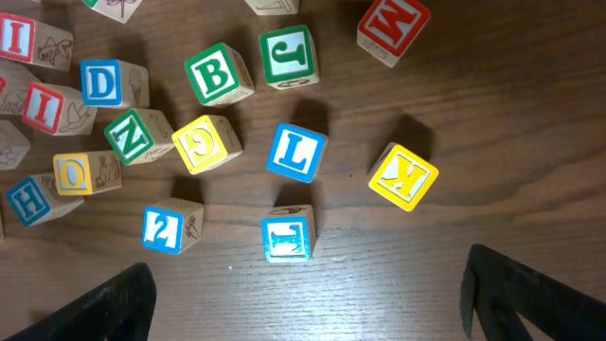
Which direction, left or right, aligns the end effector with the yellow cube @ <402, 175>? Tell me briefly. right
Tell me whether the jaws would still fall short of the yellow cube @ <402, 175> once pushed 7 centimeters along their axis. Yes
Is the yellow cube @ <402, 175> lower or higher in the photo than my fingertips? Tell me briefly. The yellow cube @ <402, 175> is higher in the photo.
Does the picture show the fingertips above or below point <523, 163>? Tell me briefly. The fingertips appear below point <523, 163> in the picture.
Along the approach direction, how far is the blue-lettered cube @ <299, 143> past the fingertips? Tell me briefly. About 10.5 centimeters.
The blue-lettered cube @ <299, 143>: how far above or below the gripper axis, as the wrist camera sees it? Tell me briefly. You need 0.7 centimeters up.
